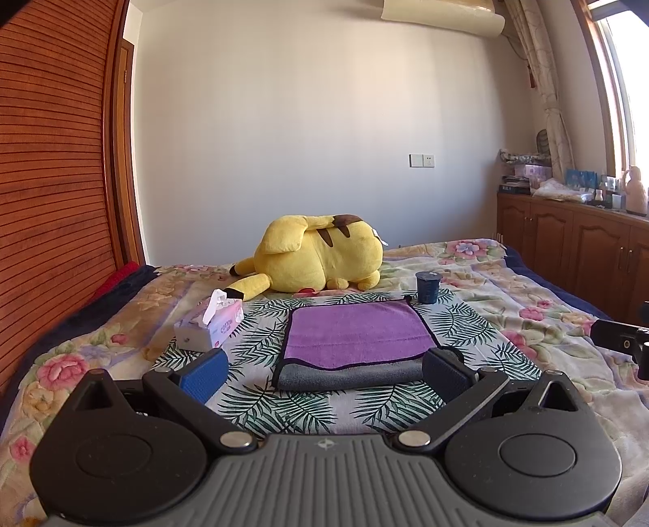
Input: Can you see whether the spot at [217, 325] or the spot at [241, 170] is farther from the camera? Tell me briefly.
Output: The spot at [241, 170], I'd say.
Input: Can you see whether the spot at [527, 406] or the spot at [249, 55] is farther from the camera? Tell me briefly.
Output: The spot at [249, 55], I'd say.
Input: Can you see whether the spot at [116, 407] or the spot at [136, 166] is farther from the camera? Tell me briefly.
Output: The spot at [136, 166], I'd say.
